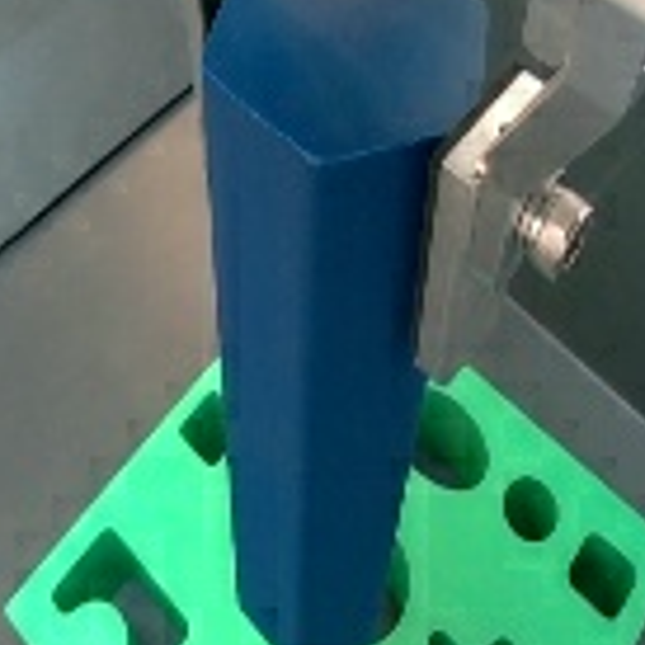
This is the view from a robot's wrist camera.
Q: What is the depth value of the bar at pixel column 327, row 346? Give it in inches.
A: About 5.3 in.
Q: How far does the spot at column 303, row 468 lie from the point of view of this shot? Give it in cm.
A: About 15.6 cm.
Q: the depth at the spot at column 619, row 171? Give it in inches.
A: About 15.6 in.
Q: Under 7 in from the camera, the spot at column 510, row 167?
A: Yes.
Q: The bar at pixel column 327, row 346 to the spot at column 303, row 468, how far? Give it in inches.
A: About 1.2 in.
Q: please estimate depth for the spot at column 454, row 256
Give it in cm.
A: About 11.6 cm.
